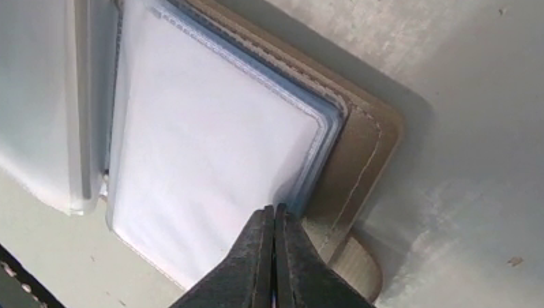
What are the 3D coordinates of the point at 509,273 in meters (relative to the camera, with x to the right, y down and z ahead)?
(0.054, 0.027, 0.133)

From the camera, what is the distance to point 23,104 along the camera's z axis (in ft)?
0.60

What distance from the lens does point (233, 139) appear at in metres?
0.14

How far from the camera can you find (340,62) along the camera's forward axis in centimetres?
12.9

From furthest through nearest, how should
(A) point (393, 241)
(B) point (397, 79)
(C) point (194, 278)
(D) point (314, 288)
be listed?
(C) point (194, 278) → (A) point (393, 241) → (B) point (397, 79) → (D) point (314, 288)

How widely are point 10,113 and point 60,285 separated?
133mm

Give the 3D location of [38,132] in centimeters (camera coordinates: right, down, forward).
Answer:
(-7.3, -0.7, 18.5)

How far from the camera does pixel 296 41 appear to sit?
132 mm

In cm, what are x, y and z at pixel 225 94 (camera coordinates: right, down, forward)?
(-1.1, -1.4, 13.9)

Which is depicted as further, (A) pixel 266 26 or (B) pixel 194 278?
(B) pixel 194 278

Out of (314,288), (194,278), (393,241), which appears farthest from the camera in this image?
(194,278)

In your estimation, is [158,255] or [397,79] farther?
[158,255]

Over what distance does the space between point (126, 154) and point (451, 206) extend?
0.09 m

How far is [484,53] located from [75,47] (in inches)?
3.99

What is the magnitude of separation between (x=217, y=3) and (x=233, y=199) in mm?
51

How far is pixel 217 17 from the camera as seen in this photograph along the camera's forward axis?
13.6 cm

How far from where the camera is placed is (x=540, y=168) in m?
0.12

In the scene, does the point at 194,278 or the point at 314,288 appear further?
the point at 194,278

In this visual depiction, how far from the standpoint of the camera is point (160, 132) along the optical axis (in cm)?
15.9

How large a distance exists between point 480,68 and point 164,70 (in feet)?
0.24

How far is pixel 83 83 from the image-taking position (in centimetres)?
16.2

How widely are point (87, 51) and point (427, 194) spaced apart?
94 mm

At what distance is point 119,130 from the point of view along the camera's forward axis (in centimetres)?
17.0
